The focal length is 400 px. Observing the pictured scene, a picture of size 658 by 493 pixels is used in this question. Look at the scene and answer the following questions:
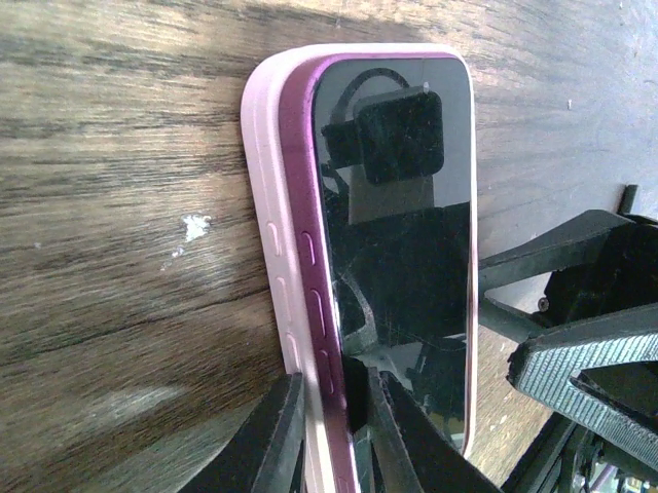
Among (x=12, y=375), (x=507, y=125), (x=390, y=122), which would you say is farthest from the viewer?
(x=507, y=125)

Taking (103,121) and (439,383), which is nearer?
(103,121)

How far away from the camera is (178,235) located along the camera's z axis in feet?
0.249

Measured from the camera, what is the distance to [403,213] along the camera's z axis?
0.311 ft

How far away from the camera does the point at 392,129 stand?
0.088 m

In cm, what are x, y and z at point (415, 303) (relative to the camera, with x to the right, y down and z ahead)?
(2.1, 1.4, 10.4)

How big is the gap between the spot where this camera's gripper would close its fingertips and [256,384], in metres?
0.019

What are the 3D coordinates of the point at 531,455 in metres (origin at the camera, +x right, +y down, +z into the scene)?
(0.152, 0.158, 0.306)

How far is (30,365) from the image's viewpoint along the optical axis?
62 millimetres

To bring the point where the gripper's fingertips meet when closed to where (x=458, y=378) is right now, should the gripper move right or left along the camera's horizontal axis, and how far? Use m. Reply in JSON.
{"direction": "right", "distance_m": 0.039}

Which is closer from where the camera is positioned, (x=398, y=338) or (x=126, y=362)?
(x=126, y=362)

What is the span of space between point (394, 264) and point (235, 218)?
38 millimetres

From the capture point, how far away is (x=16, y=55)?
0.055m

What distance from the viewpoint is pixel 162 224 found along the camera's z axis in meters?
0.073

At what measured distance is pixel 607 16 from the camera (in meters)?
0.243

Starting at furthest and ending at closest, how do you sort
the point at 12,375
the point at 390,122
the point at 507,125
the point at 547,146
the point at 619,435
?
the point at 547,146
the point at 507,125
the point at 619,435
the point at 390,122
the point at 12,375

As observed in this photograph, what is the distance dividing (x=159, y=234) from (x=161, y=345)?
0.021 m

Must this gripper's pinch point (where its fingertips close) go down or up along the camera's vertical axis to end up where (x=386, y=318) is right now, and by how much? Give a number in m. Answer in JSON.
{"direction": "up", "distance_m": 0.018}

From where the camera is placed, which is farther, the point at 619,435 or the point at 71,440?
the point at 619,435

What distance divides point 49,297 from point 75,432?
0.97 inches

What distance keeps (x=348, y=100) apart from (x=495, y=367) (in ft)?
0.570

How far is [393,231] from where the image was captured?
0.305 ft

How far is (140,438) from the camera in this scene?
0.077 meters

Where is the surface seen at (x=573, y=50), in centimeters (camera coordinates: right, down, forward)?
(12.7, -10.6, 21.1)

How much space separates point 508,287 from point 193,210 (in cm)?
17.1

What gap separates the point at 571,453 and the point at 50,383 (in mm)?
411

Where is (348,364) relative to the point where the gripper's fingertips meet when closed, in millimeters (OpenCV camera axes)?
(3, -10, -7)
